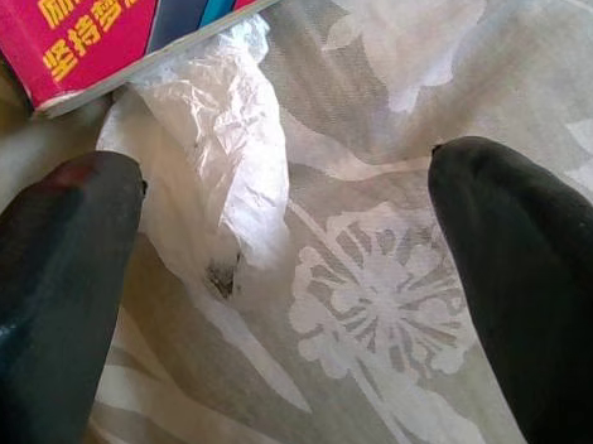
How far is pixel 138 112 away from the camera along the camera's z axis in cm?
12.8

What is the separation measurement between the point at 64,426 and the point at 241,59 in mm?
94

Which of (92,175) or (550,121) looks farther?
(550,121)

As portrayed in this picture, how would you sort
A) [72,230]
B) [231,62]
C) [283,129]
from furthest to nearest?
[283,129] → [231,62] → [72,230]

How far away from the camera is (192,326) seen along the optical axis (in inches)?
5.81

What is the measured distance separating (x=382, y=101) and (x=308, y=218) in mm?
43

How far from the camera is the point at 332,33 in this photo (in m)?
0.151

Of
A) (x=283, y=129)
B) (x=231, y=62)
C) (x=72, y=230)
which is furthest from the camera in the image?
(x=283, y=129)

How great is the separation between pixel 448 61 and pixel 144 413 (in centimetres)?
14.3

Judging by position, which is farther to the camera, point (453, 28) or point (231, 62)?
point (453, 28)

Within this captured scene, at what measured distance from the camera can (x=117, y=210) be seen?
84 mm

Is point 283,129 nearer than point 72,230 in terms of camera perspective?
No

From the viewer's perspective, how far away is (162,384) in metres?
0.152

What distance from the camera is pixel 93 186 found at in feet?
0.256

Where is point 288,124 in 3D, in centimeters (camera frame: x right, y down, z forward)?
(-0.3, -2.9, 15.1)

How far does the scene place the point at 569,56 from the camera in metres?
0.172

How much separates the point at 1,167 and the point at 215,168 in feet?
0.184

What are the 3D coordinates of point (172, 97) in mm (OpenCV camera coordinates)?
(-31, -30, 122)

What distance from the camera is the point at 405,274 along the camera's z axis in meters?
0.160

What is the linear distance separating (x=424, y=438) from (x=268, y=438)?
49mm

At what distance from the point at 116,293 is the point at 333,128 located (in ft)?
0.292

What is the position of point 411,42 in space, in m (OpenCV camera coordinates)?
(0.035, -0.056, 0.157)

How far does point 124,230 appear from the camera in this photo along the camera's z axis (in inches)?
3.48
